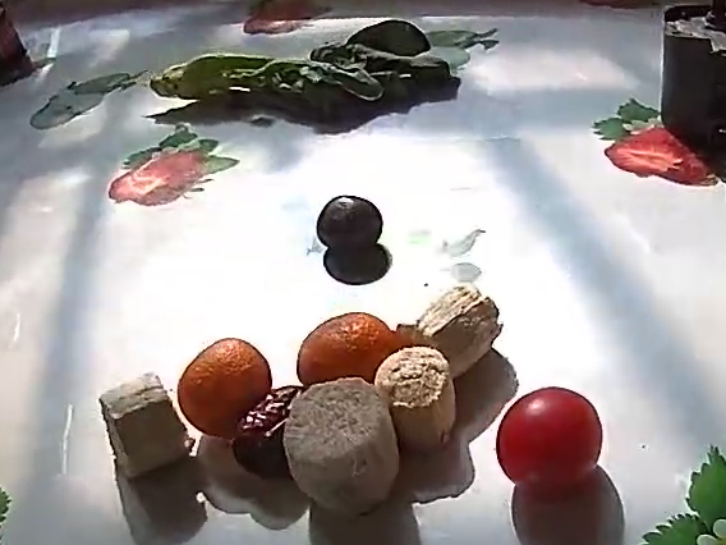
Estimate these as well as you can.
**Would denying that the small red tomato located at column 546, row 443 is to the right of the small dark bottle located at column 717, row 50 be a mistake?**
no

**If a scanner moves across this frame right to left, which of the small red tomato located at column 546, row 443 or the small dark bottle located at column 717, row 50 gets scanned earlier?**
the small dark bottle

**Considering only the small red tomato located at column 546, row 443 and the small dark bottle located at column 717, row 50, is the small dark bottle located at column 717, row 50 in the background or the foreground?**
the background

